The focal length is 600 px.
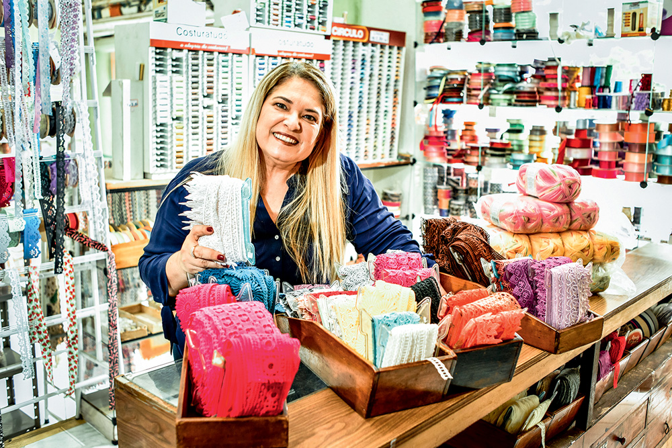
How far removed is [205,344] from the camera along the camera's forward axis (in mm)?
1075

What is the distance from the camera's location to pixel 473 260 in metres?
1.83

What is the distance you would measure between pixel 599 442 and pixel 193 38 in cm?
273

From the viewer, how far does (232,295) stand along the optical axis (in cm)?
130

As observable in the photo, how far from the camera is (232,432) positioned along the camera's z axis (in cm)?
102

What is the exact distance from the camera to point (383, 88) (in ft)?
14.4

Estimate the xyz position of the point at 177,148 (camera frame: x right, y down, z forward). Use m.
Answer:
(-0.90, -0.43, 3.41)

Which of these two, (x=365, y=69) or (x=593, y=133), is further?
(x=365, y=69)

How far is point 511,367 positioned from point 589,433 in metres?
0.79

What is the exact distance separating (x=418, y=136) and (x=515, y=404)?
3.08 metres

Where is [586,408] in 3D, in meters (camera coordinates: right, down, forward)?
(0.82, 0.60, 1.96)

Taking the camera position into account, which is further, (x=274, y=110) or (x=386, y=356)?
(x=274, y=110)

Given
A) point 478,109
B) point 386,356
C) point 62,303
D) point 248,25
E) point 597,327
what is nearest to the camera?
point 386,356

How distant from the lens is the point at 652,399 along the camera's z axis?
8.01 ft

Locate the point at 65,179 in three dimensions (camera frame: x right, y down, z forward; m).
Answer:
(-1.17, -0.19, 2.60)

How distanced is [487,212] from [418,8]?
2.66 m

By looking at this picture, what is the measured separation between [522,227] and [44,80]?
194 centimetres

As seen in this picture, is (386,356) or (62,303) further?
(62,303)

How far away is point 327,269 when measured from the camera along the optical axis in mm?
2104

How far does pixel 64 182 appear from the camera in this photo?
257cm

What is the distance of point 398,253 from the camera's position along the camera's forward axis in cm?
169

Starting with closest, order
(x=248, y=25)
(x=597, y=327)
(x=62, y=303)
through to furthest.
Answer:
1. (x=597, y=327)
2. (x=62, y=303)
3. (x=248, y=25)

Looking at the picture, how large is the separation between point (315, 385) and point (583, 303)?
2.69ft
